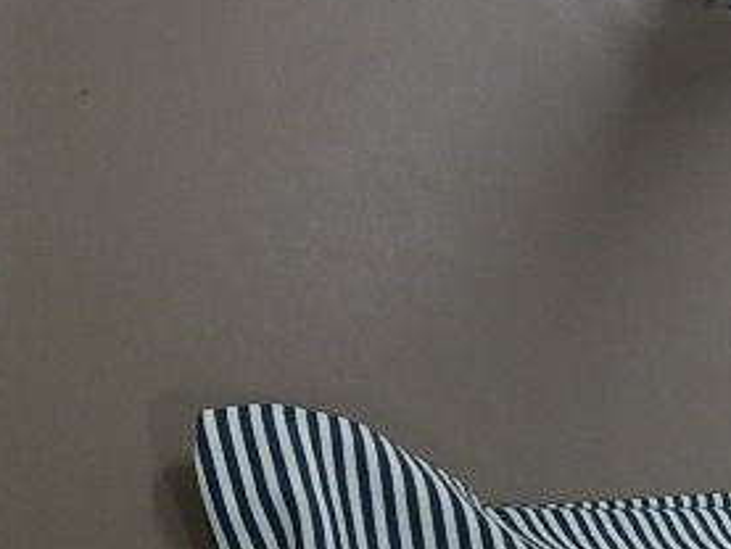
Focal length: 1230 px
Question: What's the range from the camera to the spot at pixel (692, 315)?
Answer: 433 millimeters

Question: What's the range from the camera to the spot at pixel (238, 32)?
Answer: 424 millimeters

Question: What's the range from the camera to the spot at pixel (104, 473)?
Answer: 334 millimeters

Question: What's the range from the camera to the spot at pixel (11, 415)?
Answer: 332 millimeters

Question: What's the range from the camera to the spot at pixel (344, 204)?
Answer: 405 millimeters

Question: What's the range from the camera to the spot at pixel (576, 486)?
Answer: 386 millimeters

